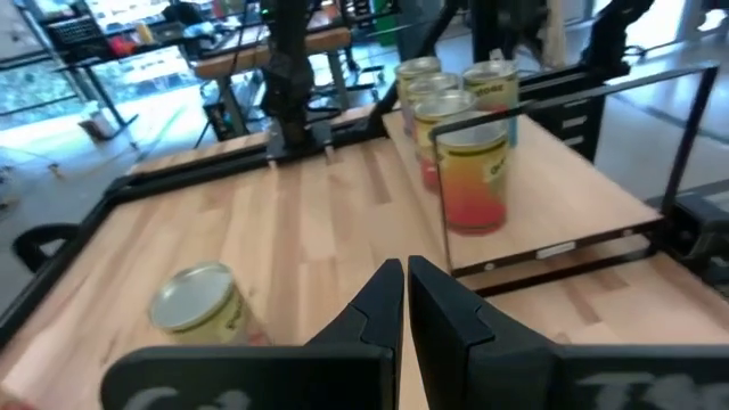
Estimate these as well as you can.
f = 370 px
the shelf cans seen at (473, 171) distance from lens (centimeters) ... 31.4
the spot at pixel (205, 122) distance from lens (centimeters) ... 353.1
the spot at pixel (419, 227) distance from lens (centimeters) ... 45.6
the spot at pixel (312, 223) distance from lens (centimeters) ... 50.9
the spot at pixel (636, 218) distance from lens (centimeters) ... 33.4
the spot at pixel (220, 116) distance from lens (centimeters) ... 246.0
